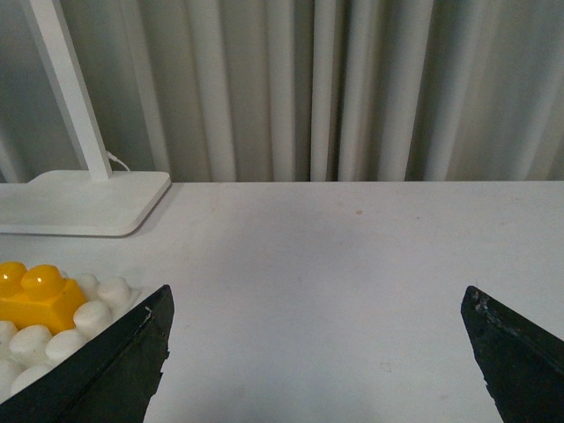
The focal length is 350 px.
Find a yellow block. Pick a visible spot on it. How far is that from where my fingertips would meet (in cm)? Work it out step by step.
Where the fingertips would meet: pixel (309, 294), depth ≈ 10.0 cm
Yellow block: pixel (36, 295), depth ≈ 26.2 cm
Ahead = object depth − fingertip depth = 26.2 − 10.0 = 16.2 cm
Right of the fingertips ≈ -19.3 cm
Down from the fingertips ≈ 3.8 cm
Total distance = √(ahead² + right² + down²) = √(16.2² + (-19.3)² + 3.8²) = 25.5 cm
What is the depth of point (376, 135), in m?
0.558
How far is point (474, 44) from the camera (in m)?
0.461
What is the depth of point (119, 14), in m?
0.479
